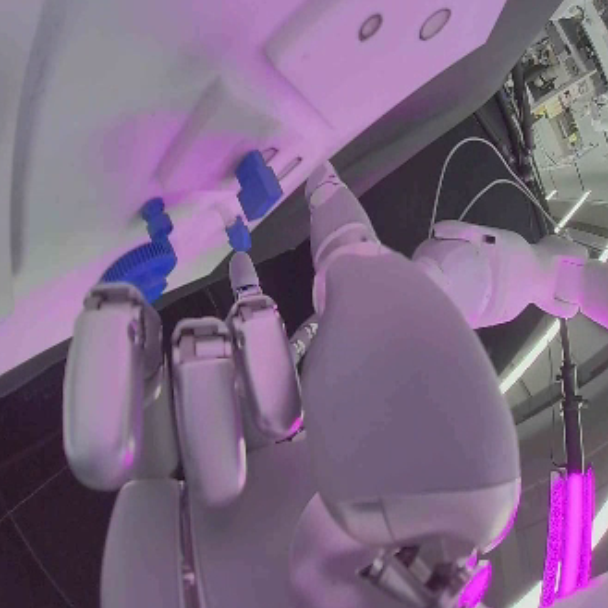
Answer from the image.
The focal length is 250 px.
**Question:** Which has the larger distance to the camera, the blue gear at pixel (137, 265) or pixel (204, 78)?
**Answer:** The blue gear at pixel (137, 265).

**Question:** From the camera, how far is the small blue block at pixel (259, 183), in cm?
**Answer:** 11.7 centimeters.

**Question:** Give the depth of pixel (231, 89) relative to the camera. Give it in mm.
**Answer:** 75 millimeters.

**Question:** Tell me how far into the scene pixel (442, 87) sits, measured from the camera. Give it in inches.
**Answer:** 7.4 inches.

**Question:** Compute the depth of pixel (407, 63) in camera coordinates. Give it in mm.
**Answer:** 116 millimeters.

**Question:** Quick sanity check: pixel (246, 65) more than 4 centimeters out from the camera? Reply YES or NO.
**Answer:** YES.

